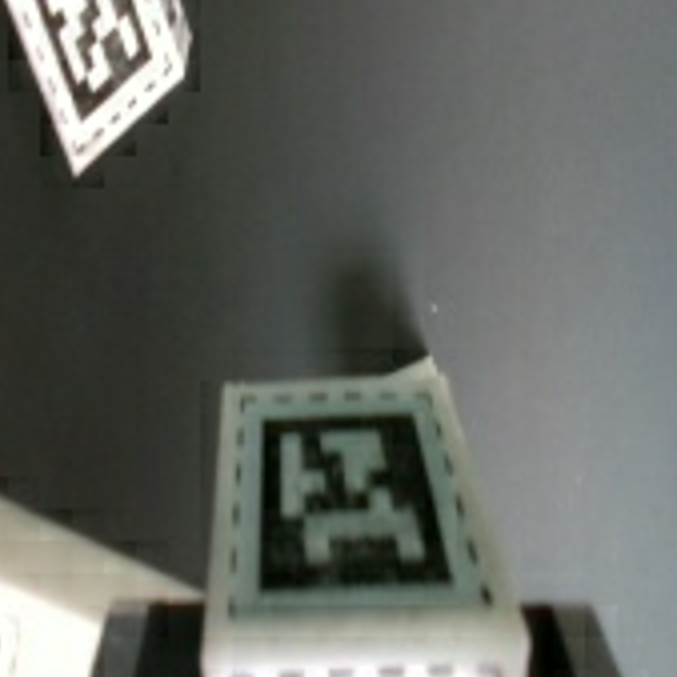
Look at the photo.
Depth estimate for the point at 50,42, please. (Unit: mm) 143 millimeters
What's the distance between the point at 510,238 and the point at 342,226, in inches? 2.2 inches
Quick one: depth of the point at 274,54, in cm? 18.1 centimeters
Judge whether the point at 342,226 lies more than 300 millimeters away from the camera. no
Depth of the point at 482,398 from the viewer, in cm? 21.9 centimeters
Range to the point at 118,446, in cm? 20.1 centimeters
